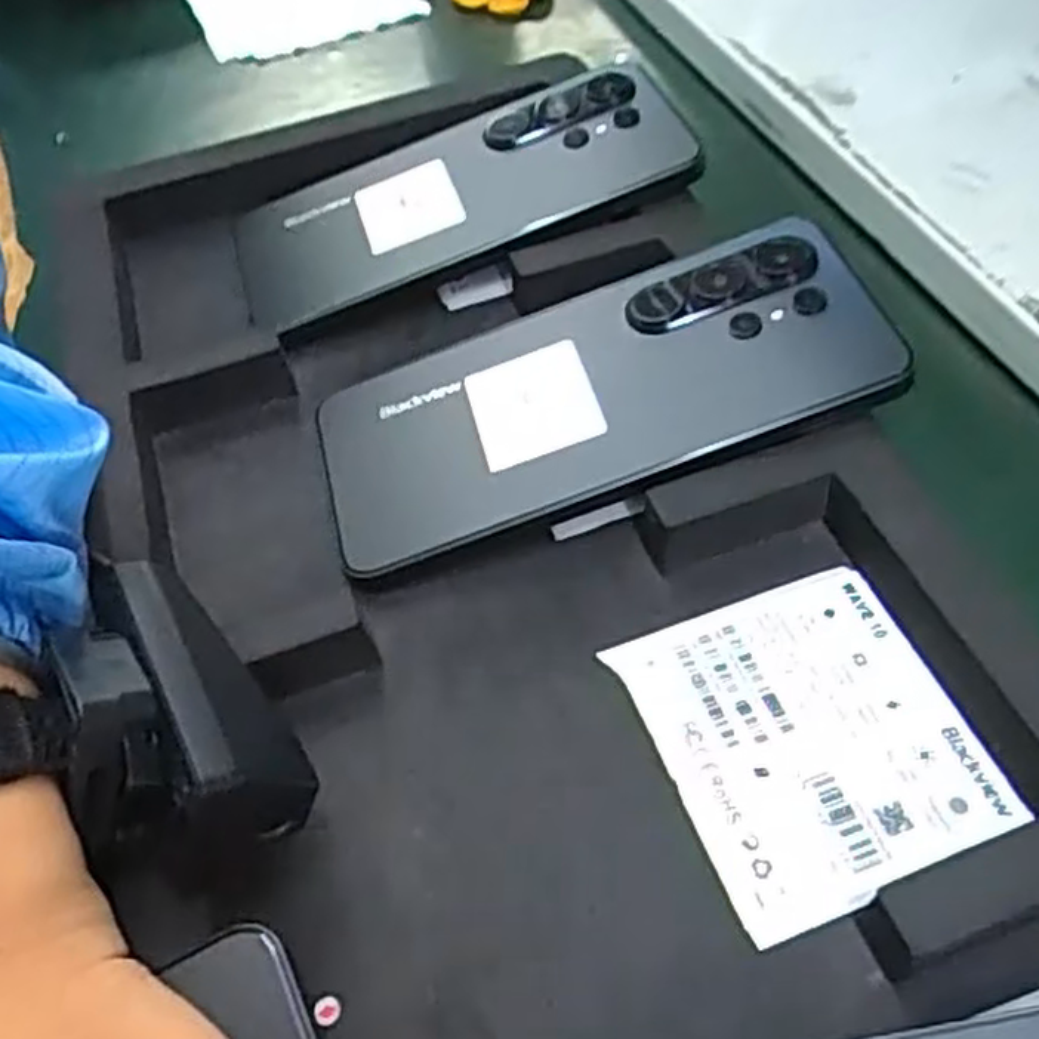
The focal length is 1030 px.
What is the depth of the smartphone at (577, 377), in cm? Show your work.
Edge pixels: (333, 501), (870, 294)
Physical size across the view ≈ 17.3 cm
Size in pixels = √((870 − 333)² + (501 − 294)²) = 576 px
Depth = focal length × physical size ÷ size in pixels = 1030 × 17.3 ÷ 576 = 30.9 cm
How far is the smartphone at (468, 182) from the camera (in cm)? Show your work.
Edge pixels: (242, 283), (675, 109)
Physical size across the view ≈ 17.2 cm
Size in pixels = √((675 − 242)² + (283 − 109)²) = 467 px
Depth = focal length × physical size ÷ size in pixels = 1030 × 17.2 ÷ 467 = 37.9 cm
